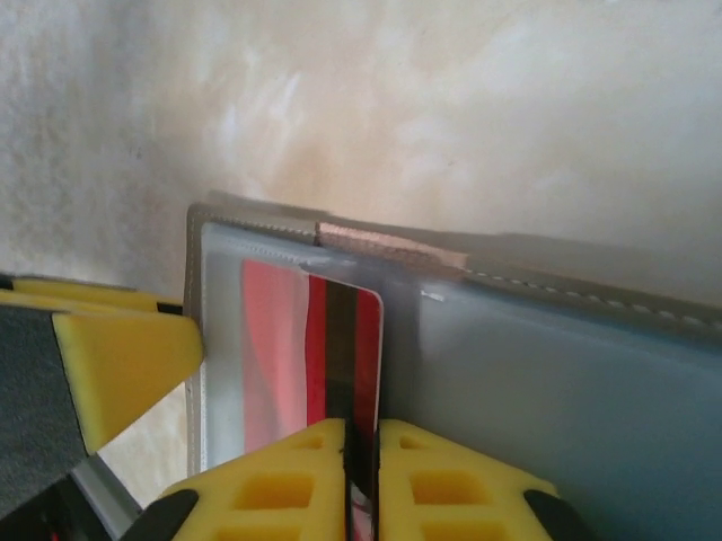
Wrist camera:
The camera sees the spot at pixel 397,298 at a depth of 94mm.
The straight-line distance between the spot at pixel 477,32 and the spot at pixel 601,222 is 41mm.
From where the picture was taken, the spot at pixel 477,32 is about 81mm away.
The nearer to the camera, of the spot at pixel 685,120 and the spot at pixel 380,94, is the spot at pixel 685,120.
